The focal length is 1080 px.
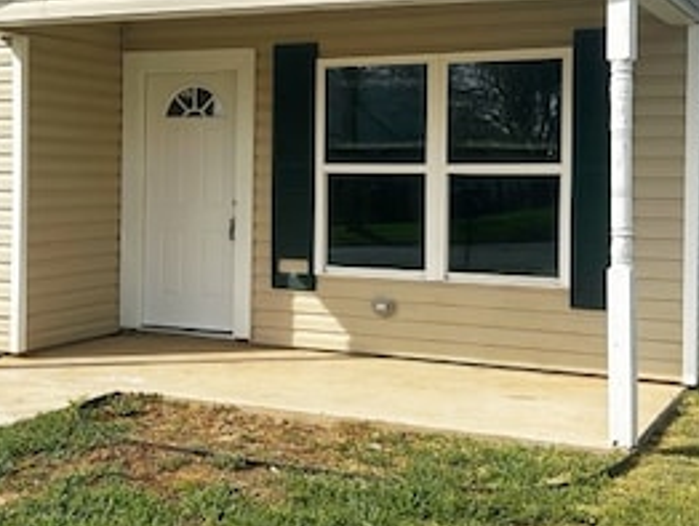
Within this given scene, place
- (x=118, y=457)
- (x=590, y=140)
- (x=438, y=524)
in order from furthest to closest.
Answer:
(x=590, y=140) → (x=118, y=457) → (x=438, y=524)

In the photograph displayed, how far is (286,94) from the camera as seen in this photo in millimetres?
7963

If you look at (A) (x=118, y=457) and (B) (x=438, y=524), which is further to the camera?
(A) (x=118, y=457)

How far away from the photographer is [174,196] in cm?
852

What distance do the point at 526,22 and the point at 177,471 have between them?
4.03 metres

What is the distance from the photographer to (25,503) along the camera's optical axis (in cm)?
443

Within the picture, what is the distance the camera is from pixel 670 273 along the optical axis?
725 cm

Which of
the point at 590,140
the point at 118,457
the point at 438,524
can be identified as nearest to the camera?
the point at 438,524

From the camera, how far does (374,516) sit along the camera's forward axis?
14.4 ft

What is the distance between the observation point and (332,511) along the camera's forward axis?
4414 millimetres

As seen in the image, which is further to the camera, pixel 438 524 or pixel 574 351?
pixel 574 351

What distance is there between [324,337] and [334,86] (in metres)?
1.86

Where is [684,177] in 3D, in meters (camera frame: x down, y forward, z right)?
(-0.56, 7.21, 2.14)

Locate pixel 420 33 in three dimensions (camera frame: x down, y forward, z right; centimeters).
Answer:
(-162, 764, 49)

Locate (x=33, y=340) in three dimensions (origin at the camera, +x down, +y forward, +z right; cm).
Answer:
(57, 783, -233)

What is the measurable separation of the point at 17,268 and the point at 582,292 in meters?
3.95

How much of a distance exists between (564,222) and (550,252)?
0.74 feet

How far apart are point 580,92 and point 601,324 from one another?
1.53 metres

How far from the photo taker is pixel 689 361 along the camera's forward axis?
23.7 feet

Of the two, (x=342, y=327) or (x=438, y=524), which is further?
(x=342, y=327)

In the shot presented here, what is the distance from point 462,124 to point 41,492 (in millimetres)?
4154

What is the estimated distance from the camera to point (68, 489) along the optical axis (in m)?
4.61

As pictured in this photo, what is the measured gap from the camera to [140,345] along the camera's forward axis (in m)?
8.12
